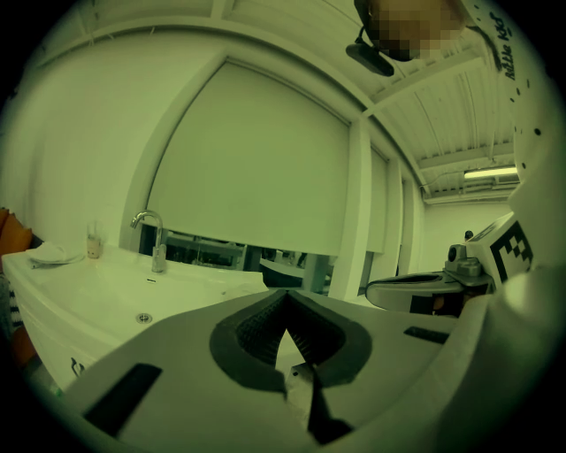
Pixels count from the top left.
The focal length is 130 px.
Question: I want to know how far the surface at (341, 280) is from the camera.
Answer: approx. 112.5 centimeters

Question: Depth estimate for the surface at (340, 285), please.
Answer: approx. 112.5 centimeters

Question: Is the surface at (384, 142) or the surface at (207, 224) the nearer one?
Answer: the surface at (207, 224)

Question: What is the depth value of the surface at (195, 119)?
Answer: approx. 66.2 centimeters

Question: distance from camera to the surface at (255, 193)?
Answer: approx. 86.1 centimeters

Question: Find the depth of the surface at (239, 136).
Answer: approx. 80.2 centimeters

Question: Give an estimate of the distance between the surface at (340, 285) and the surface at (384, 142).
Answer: approx. 199.5 centimeters

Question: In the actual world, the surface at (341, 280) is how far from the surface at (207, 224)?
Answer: approx. 117.3 centimeters

